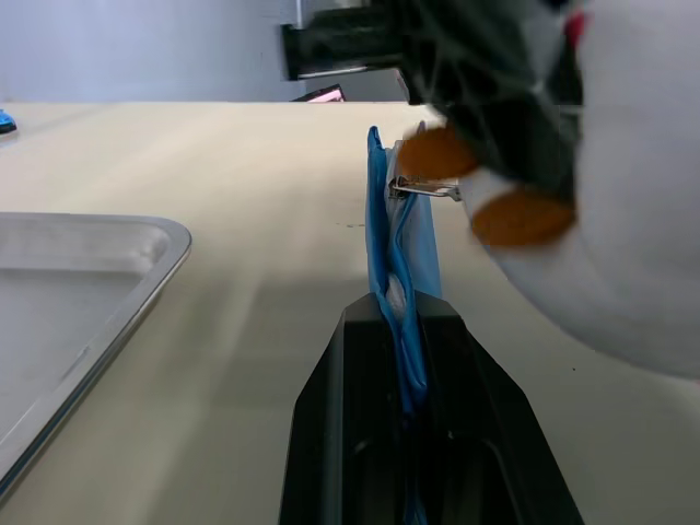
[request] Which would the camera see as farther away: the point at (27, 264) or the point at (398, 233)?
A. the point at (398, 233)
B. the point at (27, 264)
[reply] B.
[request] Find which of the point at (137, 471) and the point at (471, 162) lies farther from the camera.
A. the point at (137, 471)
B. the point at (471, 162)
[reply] A.
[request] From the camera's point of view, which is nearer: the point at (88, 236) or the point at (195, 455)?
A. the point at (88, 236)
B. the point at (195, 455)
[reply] B.
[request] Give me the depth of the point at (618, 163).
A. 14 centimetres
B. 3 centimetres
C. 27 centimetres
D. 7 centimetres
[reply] D.
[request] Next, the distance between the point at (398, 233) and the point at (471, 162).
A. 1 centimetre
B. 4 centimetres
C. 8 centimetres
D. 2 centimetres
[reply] D.
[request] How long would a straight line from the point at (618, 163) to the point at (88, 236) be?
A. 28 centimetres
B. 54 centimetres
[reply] A.
